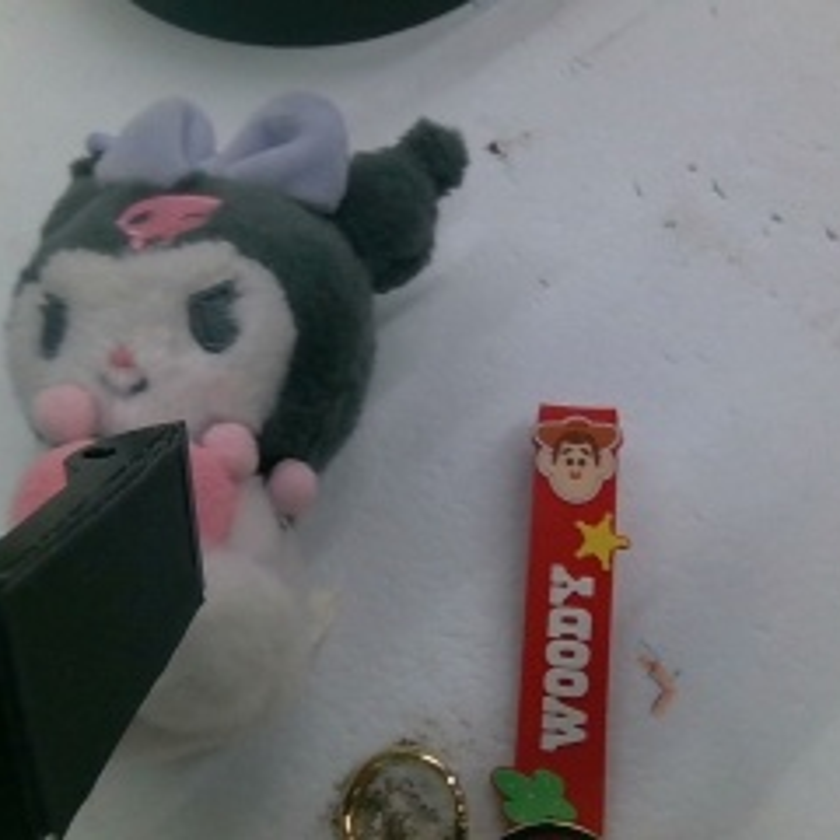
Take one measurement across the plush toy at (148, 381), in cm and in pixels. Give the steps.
Physical span ≈ 5.8 cm
Edges: (8, 338), (340, 440)
Span in pixels = √((340 - 8)² + (440 - 338)²) = 347 px
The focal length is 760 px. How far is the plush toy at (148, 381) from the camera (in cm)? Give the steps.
Distance = focal length × physical span / span in pixels = 760 × 5.8 / 347 = 12.7 cm
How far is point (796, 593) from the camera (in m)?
0.152
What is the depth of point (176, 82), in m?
0.212
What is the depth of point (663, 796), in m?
0.136
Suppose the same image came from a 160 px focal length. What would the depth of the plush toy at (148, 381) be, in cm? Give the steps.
Distance = focal length × physical span / span in pixels = 160 × 5.8 / 347 = 2.7 cm
